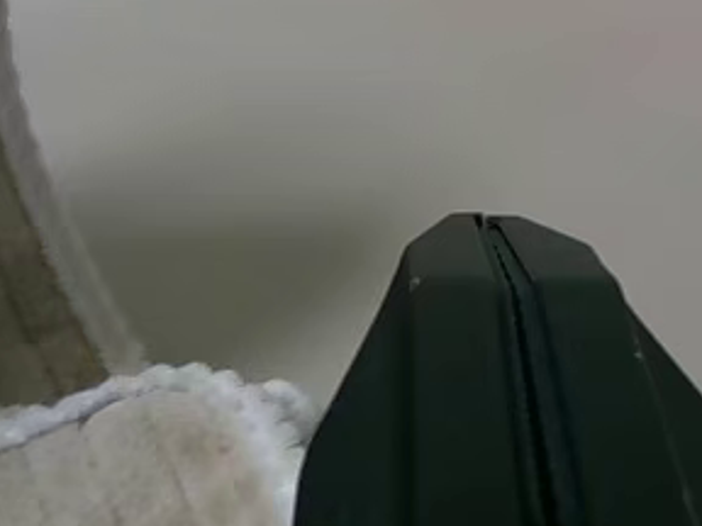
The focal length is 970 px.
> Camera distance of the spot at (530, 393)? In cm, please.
About 6.7 cm.
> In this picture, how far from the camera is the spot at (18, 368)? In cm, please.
About 18.6 cm.
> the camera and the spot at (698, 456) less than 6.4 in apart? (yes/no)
Yes.
